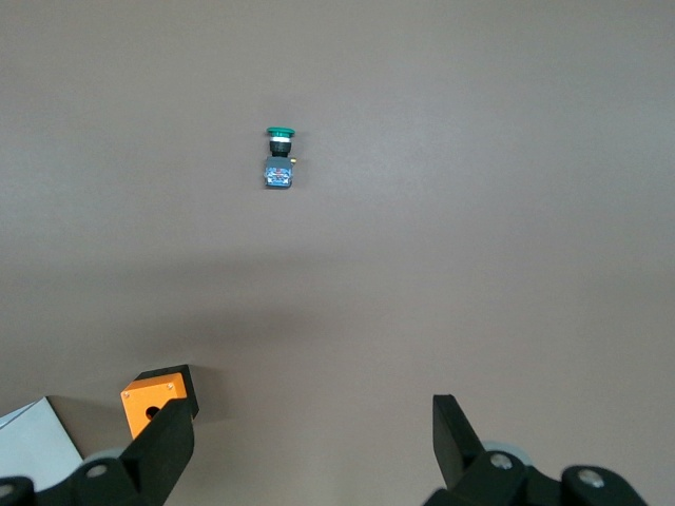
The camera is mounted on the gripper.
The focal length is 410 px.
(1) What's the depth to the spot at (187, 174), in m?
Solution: 0.568 m
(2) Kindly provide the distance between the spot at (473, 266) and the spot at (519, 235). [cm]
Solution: 8.2 cm
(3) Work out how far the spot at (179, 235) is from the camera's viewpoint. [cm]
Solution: 57.9 cm
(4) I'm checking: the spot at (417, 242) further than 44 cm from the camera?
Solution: Yep
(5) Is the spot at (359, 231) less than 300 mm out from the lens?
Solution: Nope
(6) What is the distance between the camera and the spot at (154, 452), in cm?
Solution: 11.9 cm
